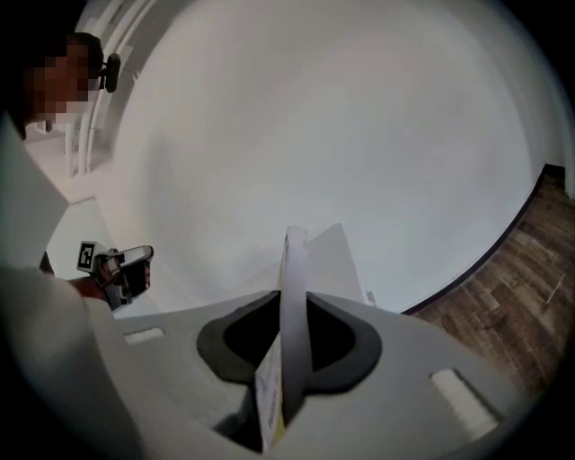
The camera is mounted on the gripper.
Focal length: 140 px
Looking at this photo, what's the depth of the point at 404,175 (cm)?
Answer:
35.0 cm.
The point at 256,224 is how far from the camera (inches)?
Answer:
22.3 in.
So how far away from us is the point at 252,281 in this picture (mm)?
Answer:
680 mm.
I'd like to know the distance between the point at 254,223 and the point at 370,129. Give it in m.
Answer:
0.541 m.
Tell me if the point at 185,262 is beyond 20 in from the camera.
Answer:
Yes.
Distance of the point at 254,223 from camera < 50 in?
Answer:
Yes.
